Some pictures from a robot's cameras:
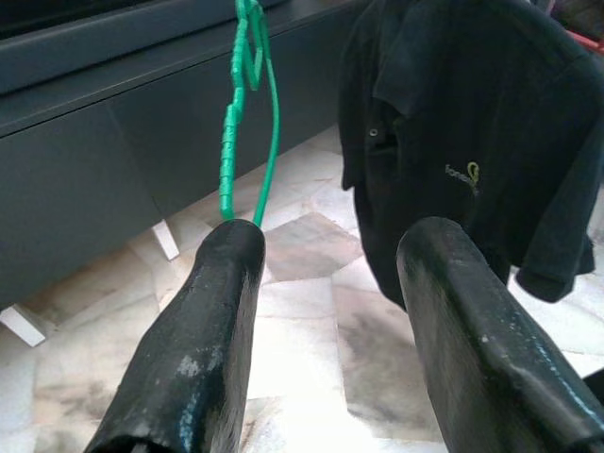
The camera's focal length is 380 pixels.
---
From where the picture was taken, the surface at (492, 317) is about 6 cm away.
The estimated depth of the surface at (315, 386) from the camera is 79 cm.
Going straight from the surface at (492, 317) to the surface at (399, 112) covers 39 cm.
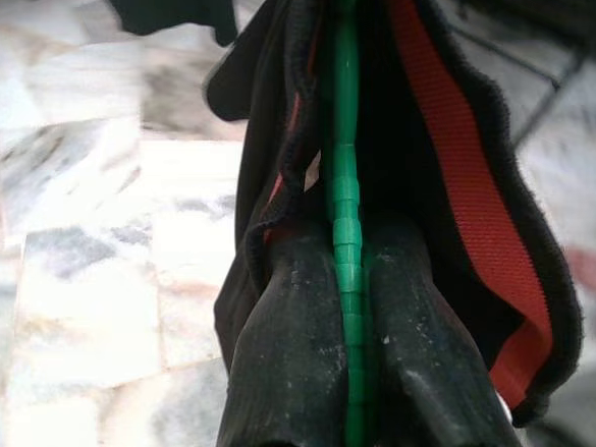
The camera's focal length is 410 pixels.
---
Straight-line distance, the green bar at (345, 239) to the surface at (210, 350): 75 cm.
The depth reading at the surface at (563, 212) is 94 cm.
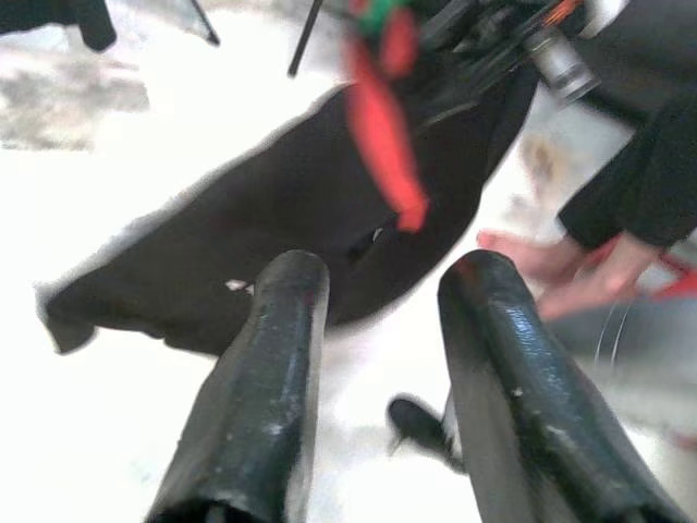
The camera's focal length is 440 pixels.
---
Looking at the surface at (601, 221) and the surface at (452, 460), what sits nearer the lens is the surface at (452, 460).
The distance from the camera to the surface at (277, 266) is 10 cm.
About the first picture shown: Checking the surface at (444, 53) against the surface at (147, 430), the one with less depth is the surface at (147, 430).
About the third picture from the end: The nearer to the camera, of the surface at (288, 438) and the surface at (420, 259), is the surface at (420, 259).
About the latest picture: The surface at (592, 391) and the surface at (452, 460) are 75 cm apart.
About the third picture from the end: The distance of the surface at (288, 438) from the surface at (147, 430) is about 74 cm.
